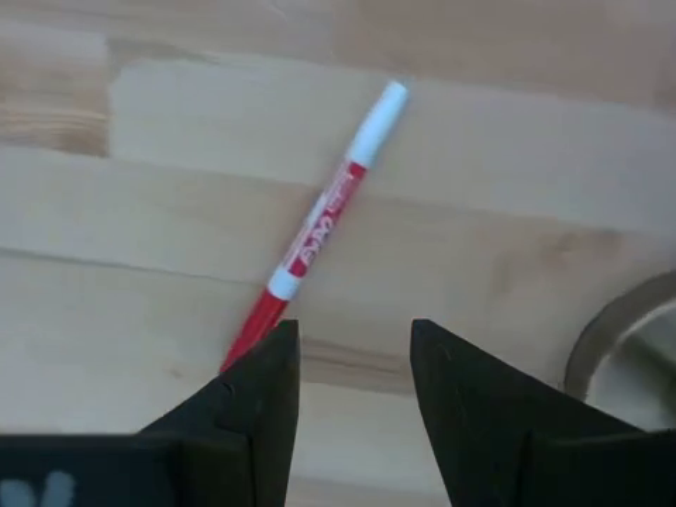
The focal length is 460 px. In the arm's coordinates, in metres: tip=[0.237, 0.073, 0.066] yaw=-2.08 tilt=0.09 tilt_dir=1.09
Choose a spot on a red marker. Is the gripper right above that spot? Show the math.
Red marker: pixel (380, 120)
Spot straight below the gripper: (356, 235)
Offset right in the picture ≈ 0.007 m
Offset up in the picture ≈ 0.043 m
Picture right, in the arm's axes = (cos(yaw), sin(yaw)) = (cos(-2.08), sin(-2.08)) = (-0.487, -0.873)
Picture up, in the arm's axes = (-sin(yaw), cos(yaw)) = (0.873, -0.487)
Move = offset right × picture right + offset up × picture up = 0.007 × (-0.487, -0.873) + 0.043 × (0.873, -0.487) = (0.034, -0.027) m
Goal = tip + move = (0.237, 0.073) + (0.034, -0.027) = (0.271, 0.046) m
Distance to move = √(0.034² + (-0.027)²) = 0.043 m
Lined up (within 0.02 m)? 0.043 ≥ 0.02, so no
